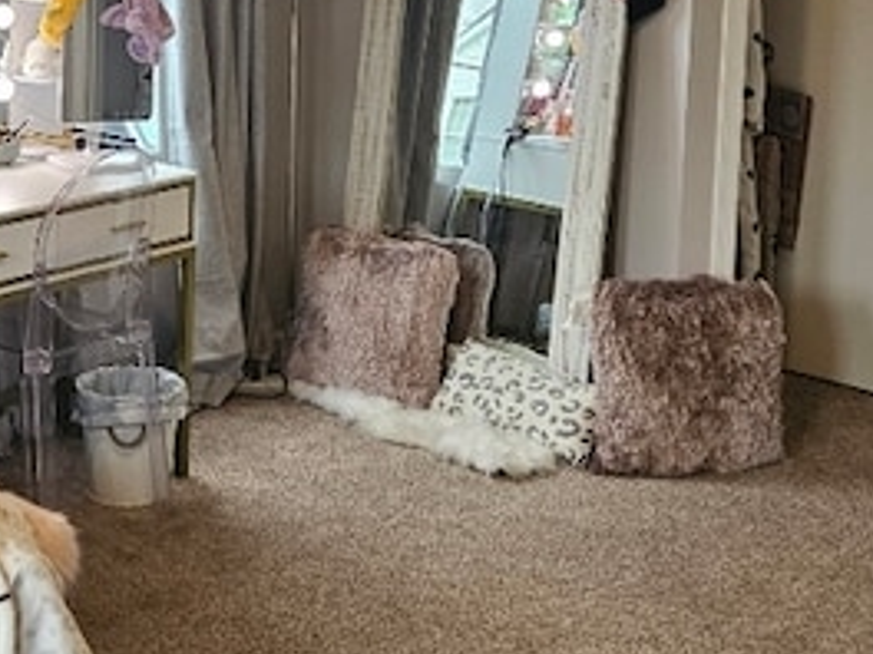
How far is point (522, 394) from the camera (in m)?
4.191
